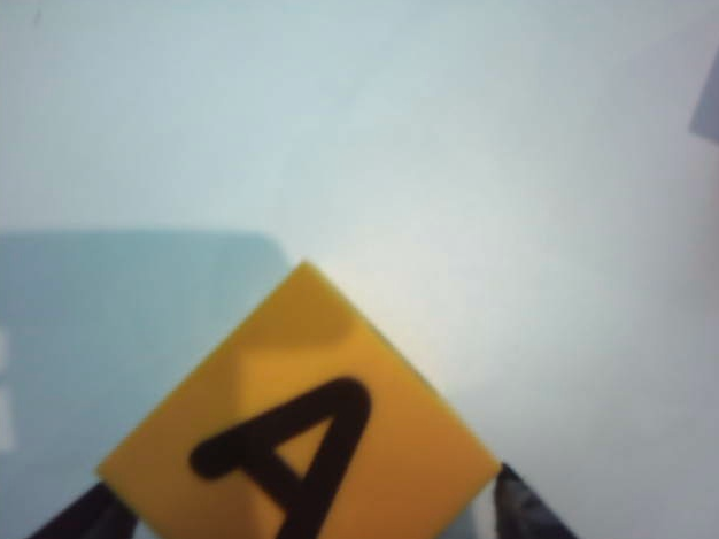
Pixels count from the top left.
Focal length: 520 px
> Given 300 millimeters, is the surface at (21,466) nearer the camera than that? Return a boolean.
True
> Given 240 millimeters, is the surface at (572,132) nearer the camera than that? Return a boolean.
True
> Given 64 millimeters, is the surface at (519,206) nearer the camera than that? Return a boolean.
False
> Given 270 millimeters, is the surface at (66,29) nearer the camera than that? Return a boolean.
True
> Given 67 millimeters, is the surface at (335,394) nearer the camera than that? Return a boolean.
False
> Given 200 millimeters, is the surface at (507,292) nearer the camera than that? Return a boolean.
True
